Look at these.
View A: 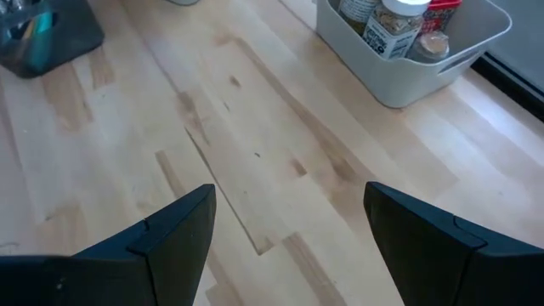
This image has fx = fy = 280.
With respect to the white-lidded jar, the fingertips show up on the left side of the frame.
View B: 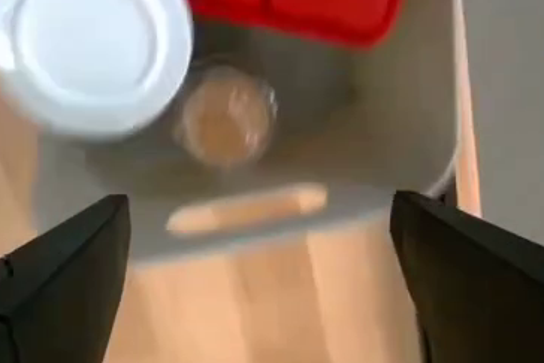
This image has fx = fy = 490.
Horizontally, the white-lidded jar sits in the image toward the left.
